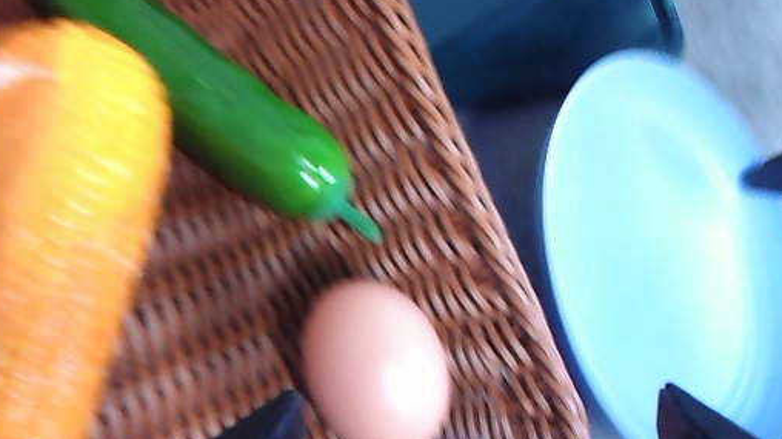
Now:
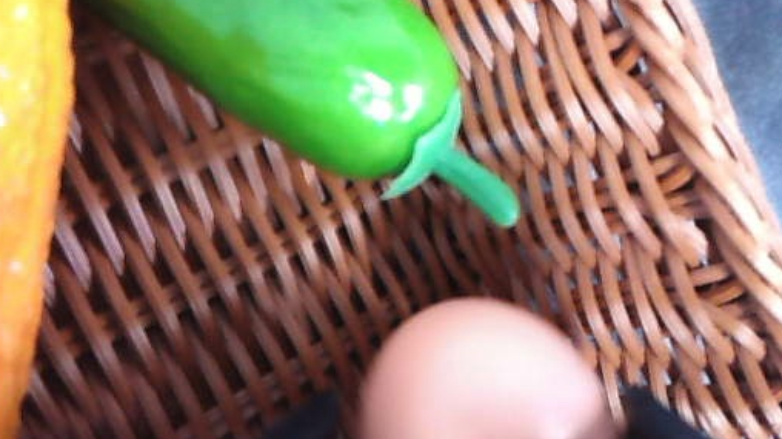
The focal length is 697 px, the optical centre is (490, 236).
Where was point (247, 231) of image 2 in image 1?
[225, 253]
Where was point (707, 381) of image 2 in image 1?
[482, 332]
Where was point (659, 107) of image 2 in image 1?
[451, 186]
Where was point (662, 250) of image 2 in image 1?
[457, 260]
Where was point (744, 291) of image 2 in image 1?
[497, 279]
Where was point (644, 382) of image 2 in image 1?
[452, 341]
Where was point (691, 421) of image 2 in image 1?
[477, 360]
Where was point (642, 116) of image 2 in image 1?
[443, 190]
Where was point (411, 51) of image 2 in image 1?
[328, 153]
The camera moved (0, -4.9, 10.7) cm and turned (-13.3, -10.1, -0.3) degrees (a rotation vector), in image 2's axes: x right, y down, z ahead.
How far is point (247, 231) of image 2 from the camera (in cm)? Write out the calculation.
In image 1: (225, 253)
Lens distortion: small
Corrected for the turn = (225, 253) rotated by (13.3, 10.1, 0.3) degrees = (355, 91)
Disparity in y = 91 - 231 = -140 px
Pixels from centre = 91 - 236 = -145 px
Depth = (focal length * move down - pixels from centre * move ahead) / disparity = (697 * (-4.9) - (-145) * 10.7) / (-140) = (-3415.3 - (-1551.5)) / (-140) = -1863.8 / (-140) = 13.3 cm
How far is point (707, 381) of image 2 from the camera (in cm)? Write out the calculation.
In image 1: (482, 332)
Lens distortion: small
Corrected for the turn = (482, 332) rotated by (13.3, 10.1, 0.3) degrees = (606, 169)
Disparity in y = 169 - 381 = -212 px
Pixels from centre = 169 - 236 = -67 px
Depth = (focal length * move down - pixels from centre * move ahead) / disparity = (697 * (-4.9) - (-67) * 10.7) / (-212) = (-3415.3 - (-716.9)) / (-212) = -2698.4 / (-212) = 12.7 cm
